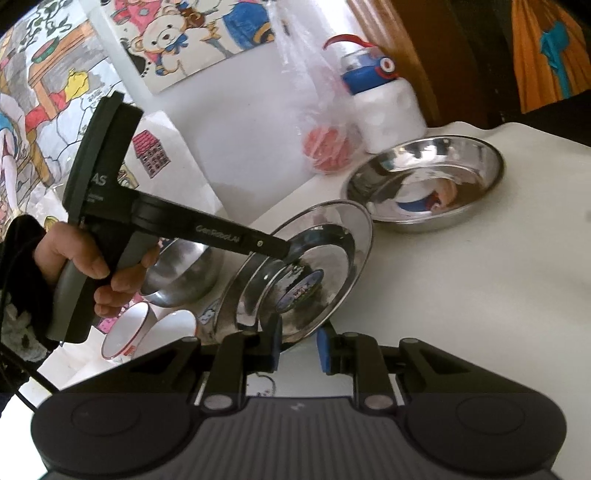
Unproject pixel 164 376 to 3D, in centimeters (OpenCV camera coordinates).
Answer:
(-3.7, 3.3, 6.3)

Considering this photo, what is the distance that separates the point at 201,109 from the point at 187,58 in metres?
0.085

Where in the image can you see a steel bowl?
[177,270]

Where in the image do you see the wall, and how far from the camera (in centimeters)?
(240,117), 35.3 centimeters

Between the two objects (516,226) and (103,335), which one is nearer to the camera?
(516,226)

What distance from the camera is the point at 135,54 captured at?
244 millimetres

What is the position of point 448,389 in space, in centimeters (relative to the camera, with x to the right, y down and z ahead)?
(3.8, 3.4, 5.6)

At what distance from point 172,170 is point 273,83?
20.1cm

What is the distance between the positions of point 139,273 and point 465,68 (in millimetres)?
631

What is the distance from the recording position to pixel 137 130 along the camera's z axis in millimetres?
285

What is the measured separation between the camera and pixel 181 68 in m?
0.286

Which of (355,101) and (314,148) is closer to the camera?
(355,101)

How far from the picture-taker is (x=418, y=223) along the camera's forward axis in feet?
0.641

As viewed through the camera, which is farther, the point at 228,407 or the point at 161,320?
the point at 161,320

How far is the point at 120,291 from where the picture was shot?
0.165 metres

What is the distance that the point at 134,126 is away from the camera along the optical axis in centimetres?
12.4

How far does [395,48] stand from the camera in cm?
31.7

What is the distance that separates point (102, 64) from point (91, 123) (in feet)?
0.845

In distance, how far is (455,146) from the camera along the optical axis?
0.234 m
